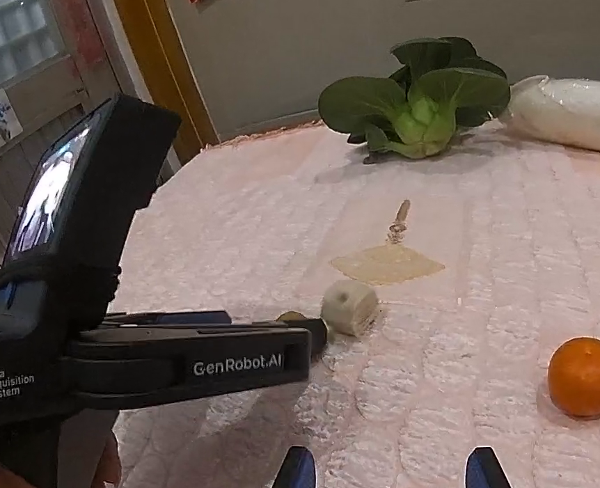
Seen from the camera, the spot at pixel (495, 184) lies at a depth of 0.317 metres.
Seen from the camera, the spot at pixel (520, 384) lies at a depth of 0.161 metres.
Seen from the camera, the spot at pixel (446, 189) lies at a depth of 0.332 metres.
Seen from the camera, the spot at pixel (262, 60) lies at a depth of 0.762 metres.
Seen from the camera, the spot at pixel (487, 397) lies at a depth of 0.162 metres.
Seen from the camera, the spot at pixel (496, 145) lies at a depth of 0.382 metres.
